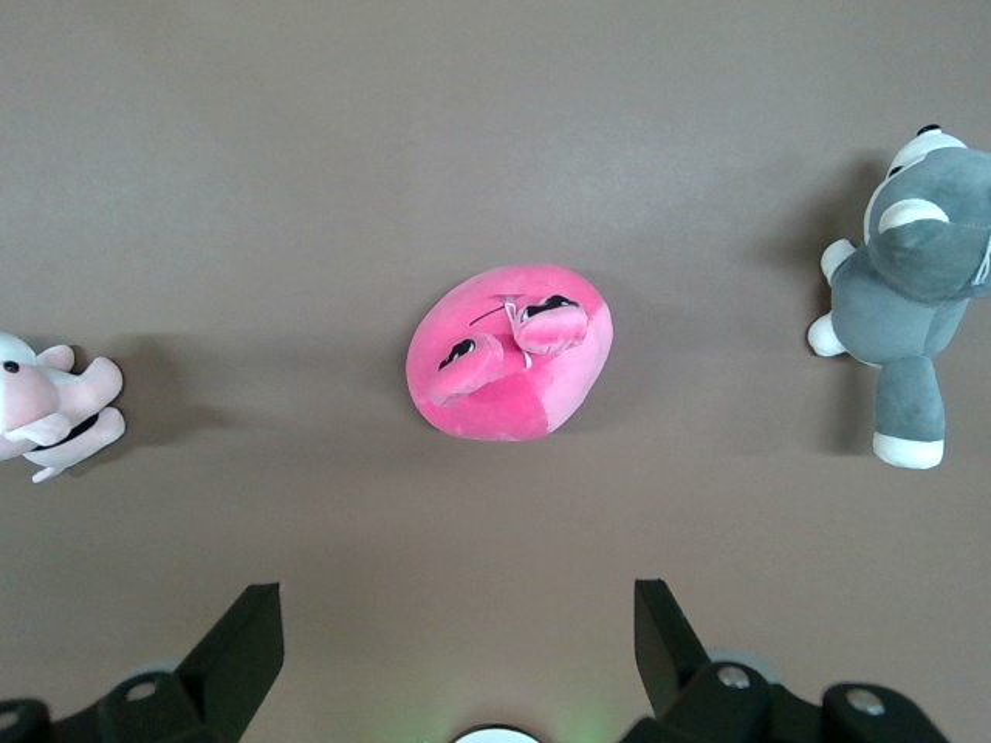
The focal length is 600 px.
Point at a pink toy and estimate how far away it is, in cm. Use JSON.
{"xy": [508, 369], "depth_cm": 45.5}
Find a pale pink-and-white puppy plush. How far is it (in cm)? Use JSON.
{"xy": [54, 412], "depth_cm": 53.4}
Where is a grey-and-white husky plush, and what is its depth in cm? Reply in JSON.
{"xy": [906, 294], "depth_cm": 48.2}
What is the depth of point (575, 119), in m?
0.562
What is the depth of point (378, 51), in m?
0.558
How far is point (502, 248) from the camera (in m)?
0.588
